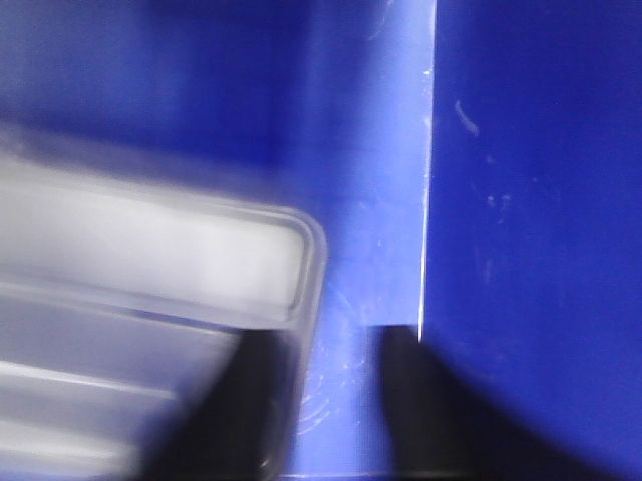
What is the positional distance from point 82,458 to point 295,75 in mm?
181

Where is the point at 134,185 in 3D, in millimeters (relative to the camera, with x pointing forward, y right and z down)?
(180, -67, -14)

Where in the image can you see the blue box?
(532, 200)

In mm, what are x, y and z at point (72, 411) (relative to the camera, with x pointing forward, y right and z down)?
(172, -85, 64)

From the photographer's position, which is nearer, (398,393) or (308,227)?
(398,393)

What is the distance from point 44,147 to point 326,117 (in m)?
0.118

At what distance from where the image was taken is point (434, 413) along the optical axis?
0.074 metres

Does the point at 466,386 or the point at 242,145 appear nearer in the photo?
the point at 466,386

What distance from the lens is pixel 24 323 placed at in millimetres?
172

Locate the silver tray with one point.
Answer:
(139,301)

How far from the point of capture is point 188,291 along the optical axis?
0.175 meters

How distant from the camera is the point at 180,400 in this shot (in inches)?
6.69

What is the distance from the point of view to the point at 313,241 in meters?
0.191

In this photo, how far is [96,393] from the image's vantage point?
0.172 m

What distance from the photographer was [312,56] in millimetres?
249

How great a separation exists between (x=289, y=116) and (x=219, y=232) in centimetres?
7.3

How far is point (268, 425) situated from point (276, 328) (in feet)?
0.337

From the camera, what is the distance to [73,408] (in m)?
0.172
